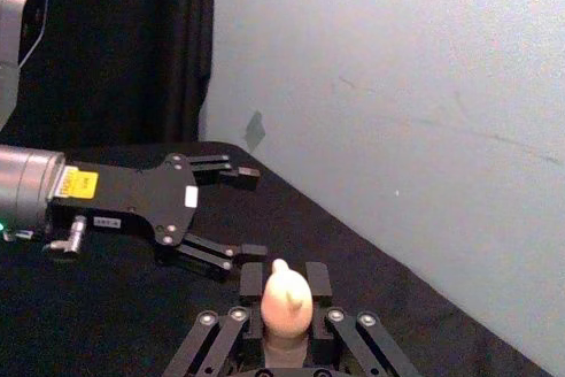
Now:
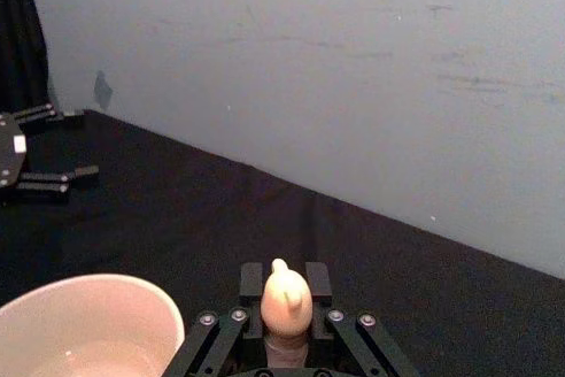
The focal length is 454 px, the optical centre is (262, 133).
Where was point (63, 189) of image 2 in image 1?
[226, 265]
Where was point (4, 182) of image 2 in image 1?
[168, 239]
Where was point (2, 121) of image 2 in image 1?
[179, 164]
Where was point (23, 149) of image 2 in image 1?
[193, 205]
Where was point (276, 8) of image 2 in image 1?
[495, 102]
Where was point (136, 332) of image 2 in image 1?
out of view
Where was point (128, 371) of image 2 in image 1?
out of view
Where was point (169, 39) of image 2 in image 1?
[345, 101]
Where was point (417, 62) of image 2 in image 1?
out of view
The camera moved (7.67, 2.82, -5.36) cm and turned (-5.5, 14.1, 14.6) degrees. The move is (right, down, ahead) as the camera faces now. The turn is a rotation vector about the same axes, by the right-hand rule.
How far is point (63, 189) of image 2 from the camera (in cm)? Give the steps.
Same point in image 1: (226, 265)
Lens distortion: small
Corrected for the turn = (226, 265) rotated by (5.5, -14.1, -14.6) degrees = (143, 243)
Disparity in x = 143 - 63 = 80 px
Pixels from centre = 143 - 262 = -119 px
Depth = (focal length * move right - pixels from centre * move ahead) / disparity = (454 * 7.67 - (-119) * (-5.36)) / 80 = (3482.18 - 637.84) / 80 = 2844.34 / 80 = 35.6 cm
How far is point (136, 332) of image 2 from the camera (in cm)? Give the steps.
Same point in image 1: out of view, so can't triangulate
Depth by eye: about 29.7 cm
